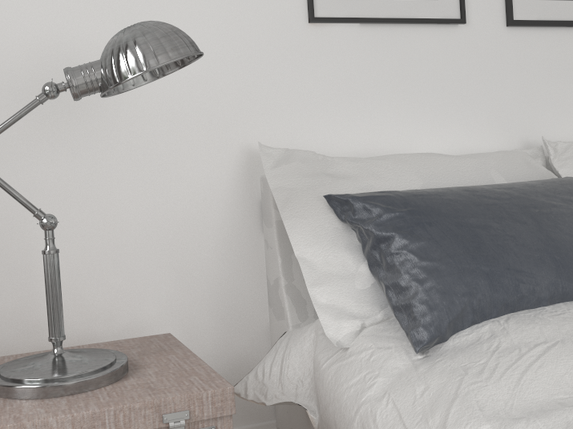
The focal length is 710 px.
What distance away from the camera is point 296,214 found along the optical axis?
1789mm

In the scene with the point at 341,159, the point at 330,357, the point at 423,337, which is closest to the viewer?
the point at 423,337

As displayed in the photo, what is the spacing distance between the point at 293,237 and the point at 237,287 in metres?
0.35

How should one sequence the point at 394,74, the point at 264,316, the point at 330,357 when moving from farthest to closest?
the point at 394,74 → the point at 264,316 → the point at 330,357

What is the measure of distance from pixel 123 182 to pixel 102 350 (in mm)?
574

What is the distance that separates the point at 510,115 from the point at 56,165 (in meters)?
1.46

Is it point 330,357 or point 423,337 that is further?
point 330,357

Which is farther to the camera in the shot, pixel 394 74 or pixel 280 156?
pixel 394 74

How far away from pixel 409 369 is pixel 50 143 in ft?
3.49

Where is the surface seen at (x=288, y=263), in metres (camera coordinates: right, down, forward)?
(0.01, 0.13, 1.96)

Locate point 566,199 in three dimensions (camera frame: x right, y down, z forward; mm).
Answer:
(689, -37, 1791)

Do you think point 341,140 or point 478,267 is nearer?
point 478,267

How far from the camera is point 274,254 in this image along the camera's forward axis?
1.97 m

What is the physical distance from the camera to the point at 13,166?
5.88ft

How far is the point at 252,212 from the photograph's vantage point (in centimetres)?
204

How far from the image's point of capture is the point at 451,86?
228 centimetres

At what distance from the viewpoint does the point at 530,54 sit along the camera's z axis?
2.40 metres

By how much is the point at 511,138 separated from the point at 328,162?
0.79 metres

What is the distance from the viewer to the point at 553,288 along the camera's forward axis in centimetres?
158

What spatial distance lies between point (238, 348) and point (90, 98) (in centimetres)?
81

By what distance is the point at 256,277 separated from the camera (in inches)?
80.8

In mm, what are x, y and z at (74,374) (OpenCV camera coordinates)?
(-392, 295, 1302)

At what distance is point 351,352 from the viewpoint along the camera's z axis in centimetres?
157
